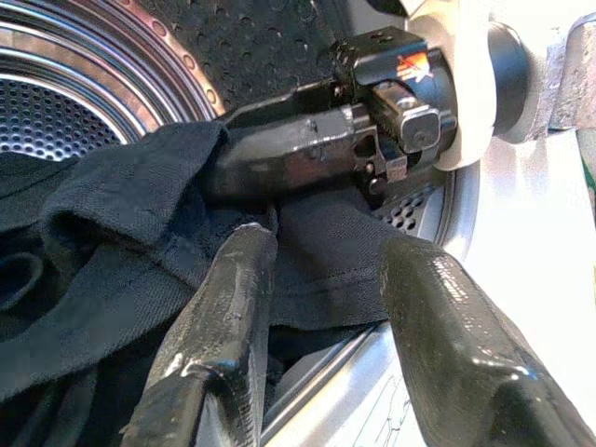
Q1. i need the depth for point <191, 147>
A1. From the lens, point <191, 147> is about 0.138 meters away.

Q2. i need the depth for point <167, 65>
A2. From the lens, point <167, 65> is about 0.538 meters away.

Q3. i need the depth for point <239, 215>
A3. From the lens, point <239, 215> is about 0.149 meters away.

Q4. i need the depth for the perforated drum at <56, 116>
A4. From the lens, the perforated drum at <56, 116> is about 0.553 meters away.

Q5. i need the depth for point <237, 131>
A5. From the lens, point <237, 131> is about 0.148 meters away.

